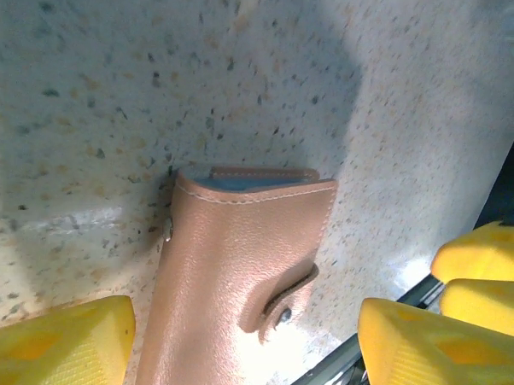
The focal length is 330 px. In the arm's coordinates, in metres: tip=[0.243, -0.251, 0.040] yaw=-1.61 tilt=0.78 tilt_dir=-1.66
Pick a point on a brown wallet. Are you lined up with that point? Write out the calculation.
Brown wallet: pixel (237, 271)
Where the gripper would land, going straight down: (223, 296)
Gap right in the image ≈ 0.006 m
Gap up in the image ≈ 0.006 m
Image right, in the arm's axes = (cos(yaw), sin(yaw)) = (cos(-1.61), sin(-1.61)) = (-0.039, -0.999)
Image up, in the arm's axes = (-sin(yaw), cos(yaw)) = (0.999, -0.039)
Move = gap right * image right + gap up * image up = 0.006 * (-0.039, -0.999) + 0.006 * (0.999, -0.039) = (0.006, -0.006) m
Target = tip + move = (0.243, -0.251) + (0.006, -0.006) = (0.249, -0.257) m
Distance to move = sqrt(0.006^2 + (-0.006)^2) = 0.008 m
Lined up (within 0.02 m)? 0.008 < 0.02, so yes
